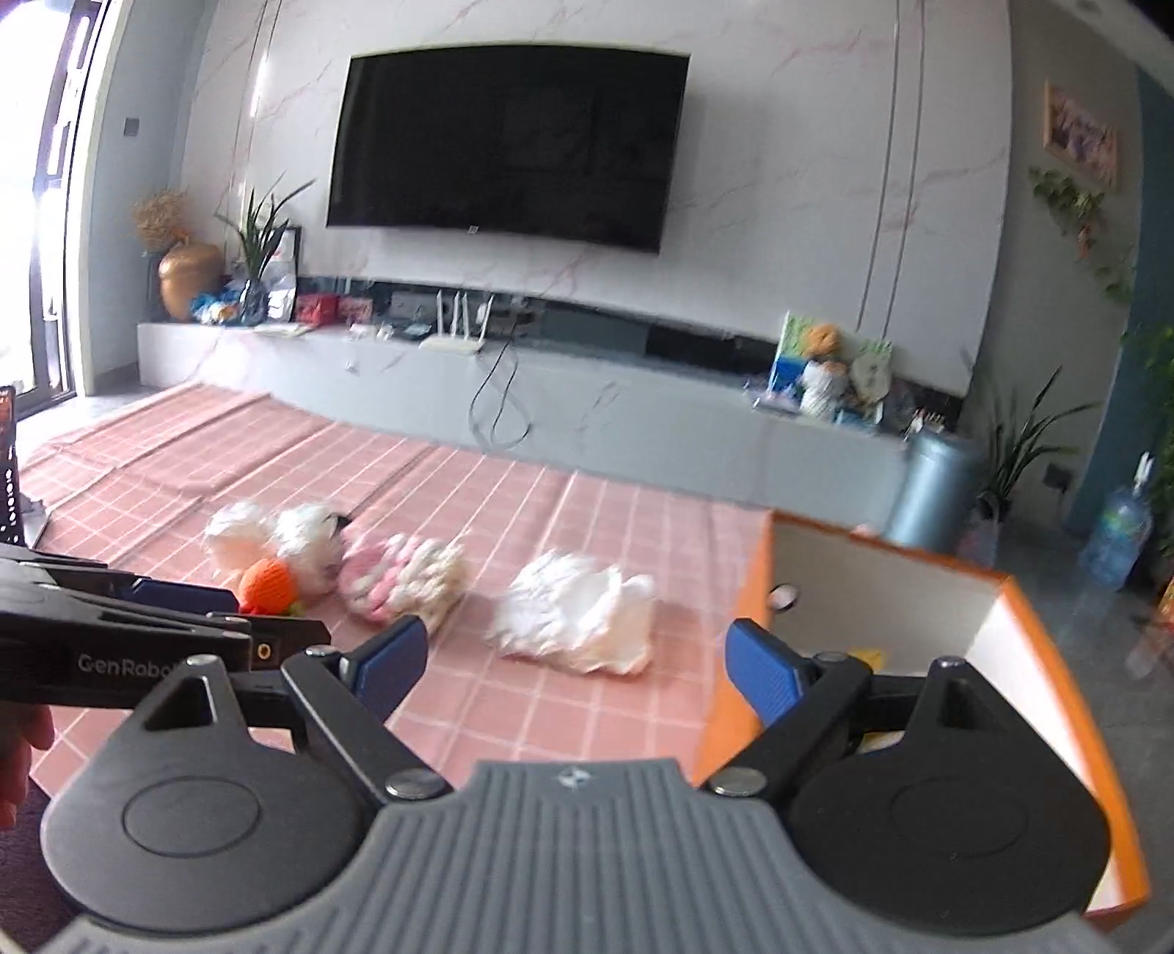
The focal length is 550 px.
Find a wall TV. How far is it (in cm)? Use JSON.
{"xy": [506, 139], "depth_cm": 148.7}
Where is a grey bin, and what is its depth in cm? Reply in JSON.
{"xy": [932, 492], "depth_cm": 130.6}
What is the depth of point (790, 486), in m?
1.600
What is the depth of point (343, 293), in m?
1.919
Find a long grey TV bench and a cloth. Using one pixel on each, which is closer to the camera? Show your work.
Long grey TV bench: at (587, 396), depth: about 162.5 cm
Cloth: at (572, 613), depth: about 38.4 cm
Comparison: 38.4 < 162.5
Closer to the camera: cloth
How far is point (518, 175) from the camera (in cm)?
153.2
